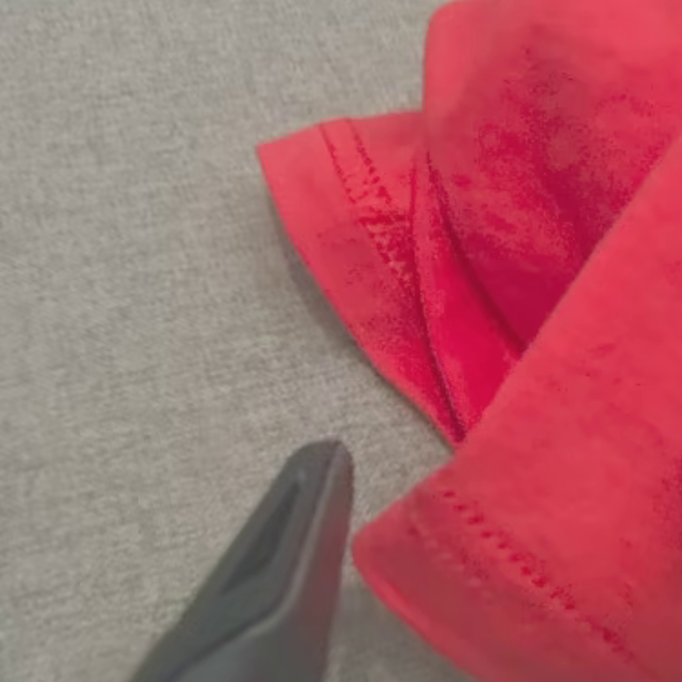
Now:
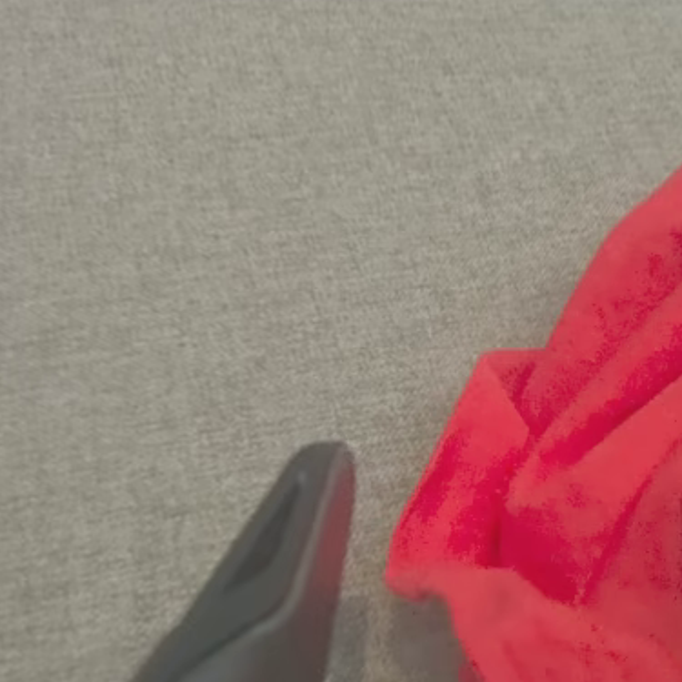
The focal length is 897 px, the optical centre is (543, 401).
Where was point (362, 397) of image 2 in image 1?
[233, 341]
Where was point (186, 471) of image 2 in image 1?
[41, 424]
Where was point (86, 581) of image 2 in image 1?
out of view
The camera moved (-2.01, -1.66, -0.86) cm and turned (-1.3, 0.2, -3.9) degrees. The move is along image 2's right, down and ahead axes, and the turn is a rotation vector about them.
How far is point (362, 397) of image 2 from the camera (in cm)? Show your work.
Match in image 1: (233, 341)
Lens distortion: small
With the camera's turn undone = (233, 341) rotated by (1.3, -0.2, 3.9) degrees = (234, 299)
Disparity in x = 234 - 362 = -128 px
Pixels from centre = 234 - 543 = -309 px
Depth = (focal length * move right - pixels from centre * move ahead) / disparity = (897 * (-2.01) - (-309) * (-0.86)) / (-128) = (-1802.97 - 265.74) / (-128) = -2068.71 / (-128) = 16.2 cm
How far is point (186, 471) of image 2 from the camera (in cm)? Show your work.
Match in image 1: (41, 424)
Lens distortion: small
With the camera's turn undone = (41, 424) rotated by (1.3, -0.2, 3.9) degrees = (37, 369)
Disparity in x = 37 - 186 = -149 px
Pixels from centre = 37 - 543 = -506 px
Depth = (focal length * move right - pixels from centre * move ahead) / disparity = (897 * (-2.01) - (-506) * (-0.86)) / (-149) = (-1802.97 - 435.16) / (-149) = -2238.13 / (-149) = 15.0 cm
